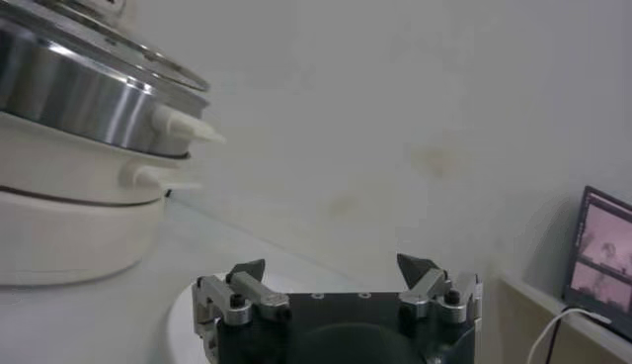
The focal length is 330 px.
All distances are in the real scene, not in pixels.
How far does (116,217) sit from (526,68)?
822mm

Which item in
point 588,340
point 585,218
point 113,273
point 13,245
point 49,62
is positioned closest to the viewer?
point 49,62

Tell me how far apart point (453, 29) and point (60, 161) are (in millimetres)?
741

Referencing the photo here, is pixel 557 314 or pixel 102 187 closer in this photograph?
pixel 102 187

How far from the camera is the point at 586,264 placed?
26.18 inches

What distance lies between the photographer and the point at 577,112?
0.724 meters

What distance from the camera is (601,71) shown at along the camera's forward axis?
71.4cm

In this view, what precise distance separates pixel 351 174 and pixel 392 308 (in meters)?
0.581

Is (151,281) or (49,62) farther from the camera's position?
(151,281)

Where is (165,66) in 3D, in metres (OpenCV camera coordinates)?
(-0.153, -0.121, 0.324)

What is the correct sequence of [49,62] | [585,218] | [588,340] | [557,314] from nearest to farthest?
1. [49,62]
2. [588,340]
3. [557,314]
4. [585,218]

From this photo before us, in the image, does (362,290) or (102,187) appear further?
(362,290)

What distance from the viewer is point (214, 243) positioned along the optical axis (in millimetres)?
586

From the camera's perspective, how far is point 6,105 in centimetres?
23.6

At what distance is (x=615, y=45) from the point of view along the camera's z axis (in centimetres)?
70.8

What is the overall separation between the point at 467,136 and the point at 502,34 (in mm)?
230

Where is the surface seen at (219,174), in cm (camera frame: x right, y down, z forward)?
(-21.9, -3.0, 72.2)

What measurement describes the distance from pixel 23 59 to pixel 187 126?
12.2 centimetres

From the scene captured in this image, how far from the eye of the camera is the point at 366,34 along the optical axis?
70.3 centimetres

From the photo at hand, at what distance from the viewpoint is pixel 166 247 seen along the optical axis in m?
0.490

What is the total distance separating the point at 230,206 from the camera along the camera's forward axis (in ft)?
2.381

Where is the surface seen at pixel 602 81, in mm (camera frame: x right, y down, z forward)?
(633, -236, 717)

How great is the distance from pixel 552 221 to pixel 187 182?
79.7 centimetres
